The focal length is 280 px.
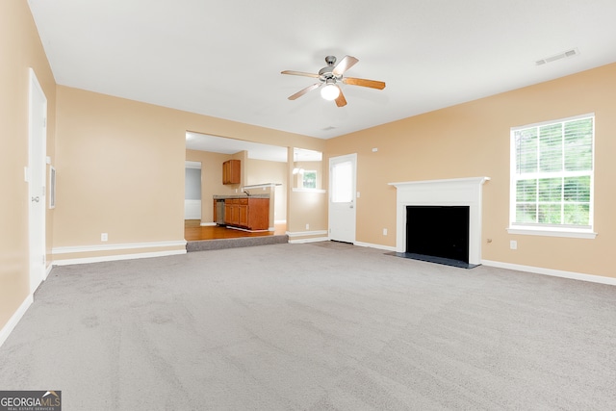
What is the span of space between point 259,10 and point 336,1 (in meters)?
0.67

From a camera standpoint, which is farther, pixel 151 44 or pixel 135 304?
pixel 151 44

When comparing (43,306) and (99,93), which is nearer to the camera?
(43,306)

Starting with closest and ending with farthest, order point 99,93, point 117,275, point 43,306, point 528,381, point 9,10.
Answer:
point 528,381, point 9,10, point 43,306, point 117,275, point 99,93

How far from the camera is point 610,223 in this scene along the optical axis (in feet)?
10.9

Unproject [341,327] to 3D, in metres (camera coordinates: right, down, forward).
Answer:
(0.25, 0.93, 2.14)

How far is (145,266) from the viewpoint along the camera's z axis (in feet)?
13.4

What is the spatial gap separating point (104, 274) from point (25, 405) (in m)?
2.58

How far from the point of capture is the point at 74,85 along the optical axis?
410cm

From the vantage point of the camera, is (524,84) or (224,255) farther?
(224,255)

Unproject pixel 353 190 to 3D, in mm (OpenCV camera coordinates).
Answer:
(1063, -358, 6562)

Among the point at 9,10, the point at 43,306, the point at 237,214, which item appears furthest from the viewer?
the point at 237,214

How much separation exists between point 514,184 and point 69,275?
20.2 ft

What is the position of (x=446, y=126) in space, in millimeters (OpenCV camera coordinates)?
(2384, -1363, 4871)

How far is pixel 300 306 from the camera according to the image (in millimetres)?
2564

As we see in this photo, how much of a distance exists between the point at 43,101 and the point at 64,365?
3169 mm

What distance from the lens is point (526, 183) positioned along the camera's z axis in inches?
160

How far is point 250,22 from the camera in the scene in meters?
2.64

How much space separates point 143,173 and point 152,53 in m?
2.19

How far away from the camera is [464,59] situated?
127 inches

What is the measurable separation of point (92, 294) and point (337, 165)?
541 centimetres

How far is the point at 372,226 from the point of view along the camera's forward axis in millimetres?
6078

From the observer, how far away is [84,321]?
7.21 ft
